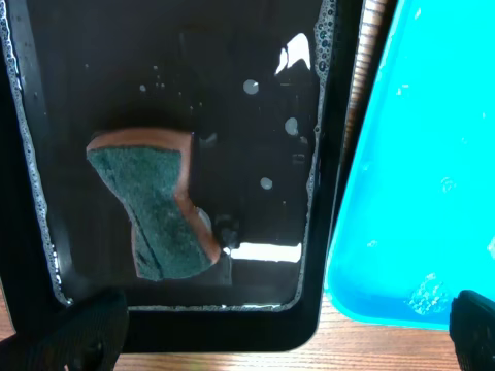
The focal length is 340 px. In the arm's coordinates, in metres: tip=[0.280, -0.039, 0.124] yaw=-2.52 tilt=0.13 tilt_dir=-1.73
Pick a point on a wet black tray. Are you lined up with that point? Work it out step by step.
Wet black tray: pixel (21, 123)
Where the gripper would land: (270, 167)
Error right in the picture ≈ -0.142 m
Error up in the picture ≈ 0.029 m
Picture right, in the arm's axes = (cos(yaw), sin(yaw)) = (cos(-2.52), sin(-2.52)) = (-0.813, -0.582)
Picture up, in the arm's axes = (-sin(yaw), cos(yaw)) = (0.582, -0.813)
Move = error right × picture right + error up × picture up = -0.142 × (-0.813, -0.582) + 0.029 × (0.582, -0.813) = (0.132, 0.059) m
New position = tip + move = (0.280, -0.039) + (0.132, 0.059) = (0.412, 0.020) m
Distance to move = √(0.132² + 0.059²) = 0.145 m
Lined up (within 0.02 m)? 0.145 ≥ 0.02, so no
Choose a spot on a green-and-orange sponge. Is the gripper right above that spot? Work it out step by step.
Green-and-orange sponge: pixel (155, 210)
Where the gripper would land: (270, 167)
Error right in the picture ≈ -0.069 m
Error up in the picture ≈ -0.021 m
Picture right, in the arm's axes = (cos(yaw), sin(yaw)) = (cos(-2.52), sin(-2.52)) = (-0.813, -0.582)
Picture up, in the arm's axes = (-sin(yaw), cos(yaw)) = (0.582, -0.813)
Move = error right × picture right + error up × picture up = -0.069 × (-0.813, -0.582) + (-0.021) × (0.582, -0.813) = (0.044, 0.057) m
New position = tip + move = (0.280, -0.039) + (0.044, 0.057) = (0.324, 0.018) m
Distance to move = √(0.044² + 0.057²) = 0.072 m
Lined up (within 0.02 m)? 0.072 ≥ 0.02, so no
